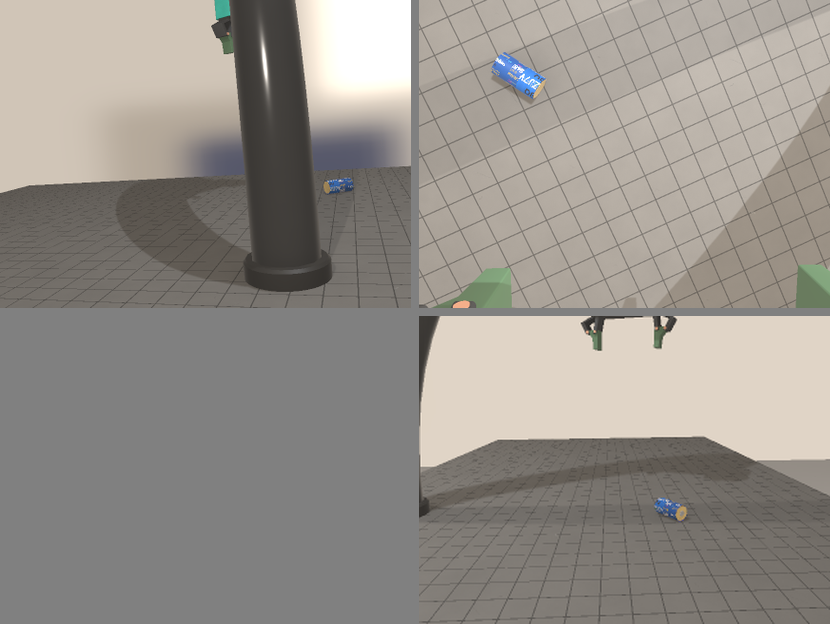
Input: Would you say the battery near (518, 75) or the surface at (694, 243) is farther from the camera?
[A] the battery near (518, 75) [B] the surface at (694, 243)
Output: B
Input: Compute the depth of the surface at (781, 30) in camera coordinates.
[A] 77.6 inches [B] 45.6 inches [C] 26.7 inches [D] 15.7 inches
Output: D
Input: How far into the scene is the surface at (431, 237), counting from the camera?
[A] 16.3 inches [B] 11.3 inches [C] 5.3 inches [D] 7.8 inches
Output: A
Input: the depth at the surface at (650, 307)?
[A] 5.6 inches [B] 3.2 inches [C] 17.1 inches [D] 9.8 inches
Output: C
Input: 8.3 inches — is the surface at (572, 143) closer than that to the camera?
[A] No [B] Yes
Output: A
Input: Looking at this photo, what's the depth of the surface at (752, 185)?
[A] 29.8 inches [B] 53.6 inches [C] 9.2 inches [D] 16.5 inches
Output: D
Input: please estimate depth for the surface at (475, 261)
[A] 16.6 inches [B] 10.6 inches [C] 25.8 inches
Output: A
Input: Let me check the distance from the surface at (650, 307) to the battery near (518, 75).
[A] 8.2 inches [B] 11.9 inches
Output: B
